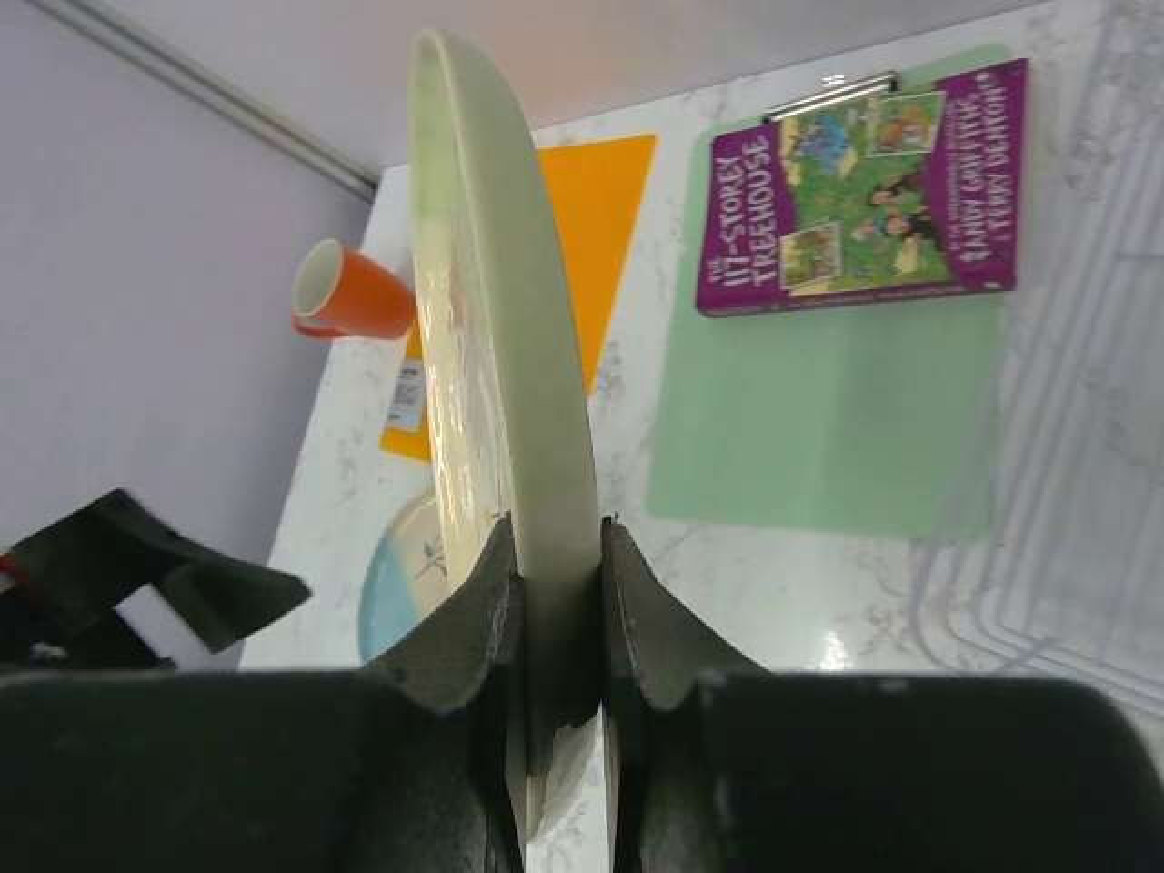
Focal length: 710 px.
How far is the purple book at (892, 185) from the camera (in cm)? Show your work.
Physical size ≈ 19.2 cm
Opposite edges: (709, 203), (1019, 174)
Size in the image = sqrt((1019 - 709)^2 + (203 - 174)^2) = 311 px
Distance = focal length * physical size / size in the image = 710 * 19.2 / 311 = 43.8 cm
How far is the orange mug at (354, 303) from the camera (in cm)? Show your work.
Physical size ≈ 8.3 cm
Opposite edges: (354, 250), (354, 333)
Size in the image = 333 - 250 = 83 px
Distance = focal length * physical size / size in the image = 710 * 8.3 / 83 = 71.0 cm
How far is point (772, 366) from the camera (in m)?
0.476
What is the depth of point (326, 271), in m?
0.712
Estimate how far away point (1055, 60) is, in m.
0.410
